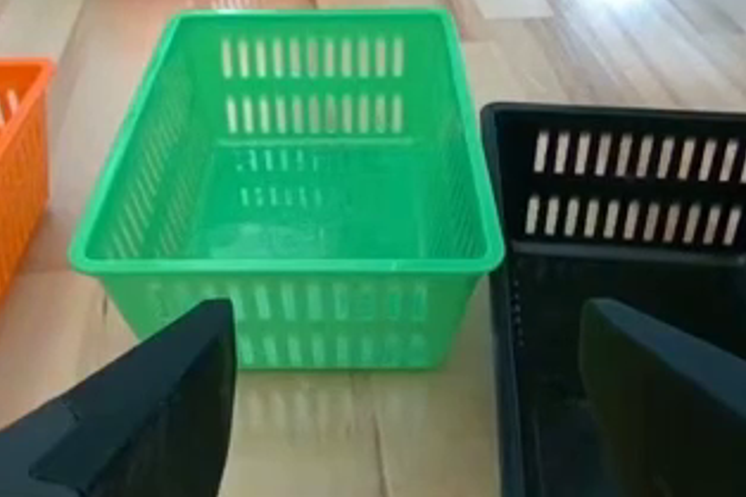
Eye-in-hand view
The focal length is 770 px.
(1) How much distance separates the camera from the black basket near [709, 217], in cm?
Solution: About 26.3 centimetres from the camera.
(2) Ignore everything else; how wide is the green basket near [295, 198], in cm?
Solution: Around 11.1 centimetres across.
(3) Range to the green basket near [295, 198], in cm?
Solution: The camera is 30.5 centimetres from the green basket near [295, 198].
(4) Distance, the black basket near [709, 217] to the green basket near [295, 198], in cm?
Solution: approx 15.1 centimetres
